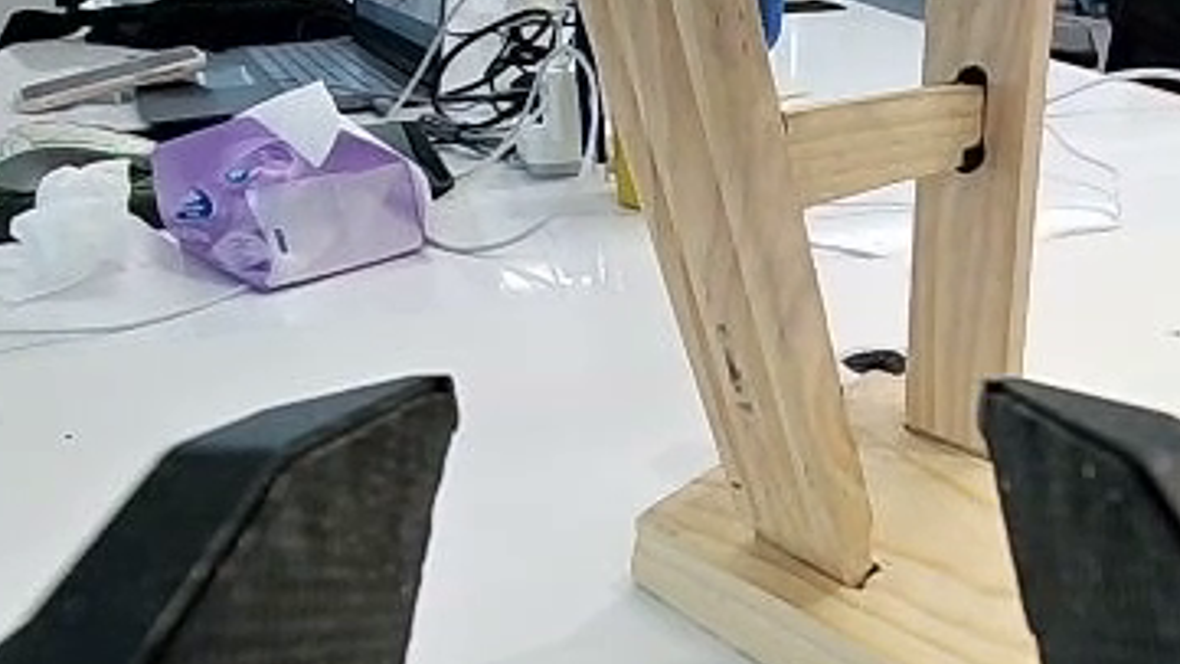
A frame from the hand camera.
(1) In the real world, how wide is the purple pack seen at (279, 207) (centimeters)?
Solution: 14.0 cm
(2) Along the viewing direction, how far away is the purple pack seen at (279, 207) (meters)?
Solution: 0.525 m
